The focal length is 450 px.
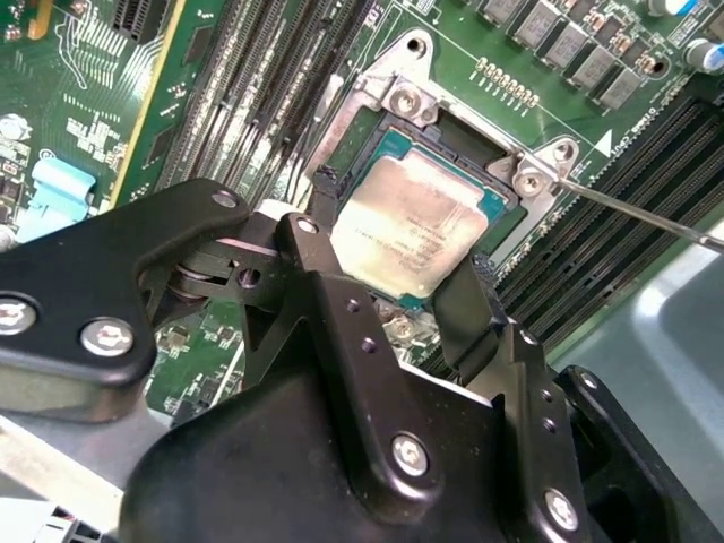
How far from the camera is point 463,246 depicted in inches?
5.85

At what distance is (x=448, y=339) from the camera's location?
0.453ft

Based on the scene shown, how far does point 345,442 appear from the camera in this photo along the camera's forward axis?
6.5 cm

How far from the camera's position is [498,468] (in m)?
0.08

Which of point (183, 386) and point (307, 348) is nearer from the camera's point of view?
point (307, 348)

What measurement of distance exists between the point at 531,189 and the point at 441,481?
0.10 metres

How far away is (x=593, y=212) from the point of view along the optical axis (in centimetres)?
14.6

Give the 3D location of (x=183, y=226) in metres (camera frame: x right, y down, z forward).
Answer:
(-0.035, -0.008, 0.089)

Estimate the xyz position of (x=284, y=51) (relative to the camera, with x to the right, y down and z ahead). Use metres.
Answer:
(-0.021, -0.060, 0.123)

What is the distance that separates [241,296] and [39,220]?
3.64 inches

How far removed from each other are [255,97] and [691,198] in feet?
0.46

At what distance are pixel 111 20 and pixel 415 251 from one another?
4.34 inches

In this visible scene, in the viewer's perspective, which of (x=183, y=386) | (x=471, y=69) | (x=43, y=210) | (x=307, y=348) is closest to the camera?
(x=307, y=348)

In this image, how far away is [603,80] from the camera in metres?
0.12

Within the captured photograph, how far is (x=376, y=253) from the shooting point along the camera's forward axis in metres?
0.15

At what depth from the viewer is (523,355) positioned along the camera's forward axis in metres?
0.11

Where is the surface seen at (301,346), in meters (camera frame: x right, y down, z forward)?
(-0.011, 0.015, 0.087)

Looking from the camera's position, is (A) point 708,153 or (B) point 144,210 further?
(A) point 708,153

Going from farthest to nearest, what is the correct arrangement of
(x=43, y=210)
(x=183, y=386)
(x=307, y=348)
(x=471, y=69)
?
1. (x=183, y=386)
2. (x=43, y=210)
3. (x=471, y=69)
4. (x=307, y=348)

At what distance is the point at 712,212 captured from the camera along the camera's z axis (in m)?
0.15

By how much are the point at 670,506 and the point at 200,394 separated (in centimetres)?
17.6

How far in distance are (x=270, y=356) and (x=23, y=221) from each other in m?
0.11

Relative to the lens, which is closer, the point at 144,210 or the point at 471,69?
the point at 144,210
